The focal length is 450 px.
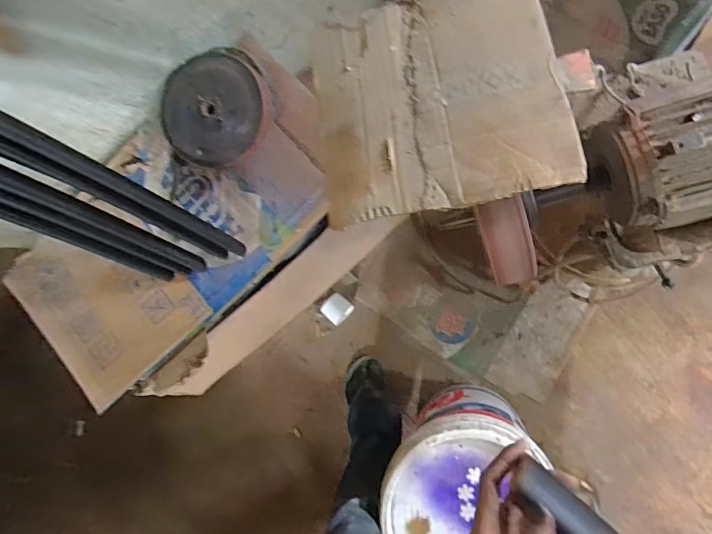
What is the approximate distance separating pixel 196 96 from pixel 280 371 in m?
0.686

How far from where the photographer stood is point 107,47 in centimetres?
75.4

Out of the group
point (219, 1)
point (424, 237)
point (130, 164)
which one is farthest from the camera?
point (424, 237)

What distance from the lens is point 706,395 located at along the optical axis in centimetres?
97.7

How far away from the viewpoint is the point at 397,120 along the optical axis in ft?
1.262

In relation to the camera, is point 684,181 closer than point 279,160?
Yes

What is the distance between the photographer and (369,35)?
41.2 centimetres

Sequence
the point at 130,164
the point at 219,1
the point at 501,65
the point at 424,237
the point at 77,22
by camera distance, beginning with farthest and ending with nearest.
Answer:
the point at 424,237
the point at 130,164
the point at 219,1
the point at 77,22
the point at 501,65

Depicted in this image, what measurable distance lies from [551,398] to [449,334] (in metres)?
0.285

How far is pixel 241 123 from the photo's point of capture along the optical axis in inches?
31.19

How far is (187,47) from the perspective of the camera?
0.824 metres

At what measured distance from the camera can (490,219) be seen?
38.2cm

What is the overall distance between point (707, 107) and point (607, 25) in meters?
0.831

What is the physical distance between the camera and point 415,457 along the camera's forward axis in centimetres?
77.9

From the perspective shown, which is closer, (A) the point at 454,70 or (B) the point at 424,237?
(A) the point at 454,70

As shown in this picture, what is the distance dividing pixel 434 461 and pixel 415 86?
2.062 ft

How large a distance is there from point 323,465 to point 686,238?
1.037 metres

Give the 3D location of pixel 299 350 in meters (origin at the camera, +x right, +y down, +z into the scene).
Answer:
(-0.134, 0.206, 1.180)

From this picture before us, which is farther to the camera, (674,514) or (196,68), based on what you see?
(674,514)

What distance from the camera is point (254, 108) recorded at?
30.86 inches

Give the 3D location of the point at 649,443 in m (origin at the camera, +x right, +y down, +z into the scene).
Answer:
(0.690, 0.411, 1.004)

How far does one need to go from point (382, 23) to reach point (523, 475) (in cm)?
41.6

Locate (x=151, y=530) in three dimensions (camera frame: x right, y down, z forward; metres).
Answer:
(-0.557, 0.729, 1.390)
